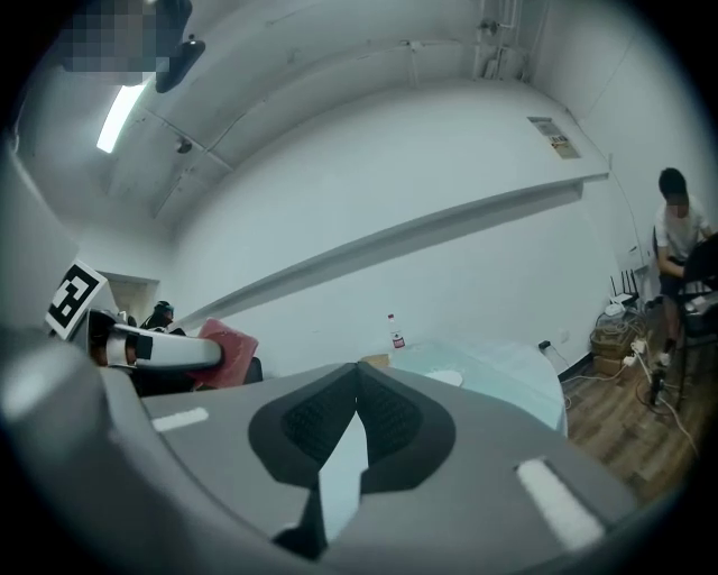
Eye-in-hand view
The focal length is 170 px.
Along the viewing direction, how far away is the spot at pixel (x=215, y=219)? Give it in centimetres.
154.8
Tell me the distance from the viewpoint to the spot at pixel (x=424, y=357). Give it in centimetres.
73.4
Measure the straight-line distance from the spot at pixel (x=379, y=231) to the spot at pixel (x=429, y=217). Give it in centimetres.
34.2
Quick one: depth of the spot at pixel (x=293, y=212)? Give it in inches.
48.7
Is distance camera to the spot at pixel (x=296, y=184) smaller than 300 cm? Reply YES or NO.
YES
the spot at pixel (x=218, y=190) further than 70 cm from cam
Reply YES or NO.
YES
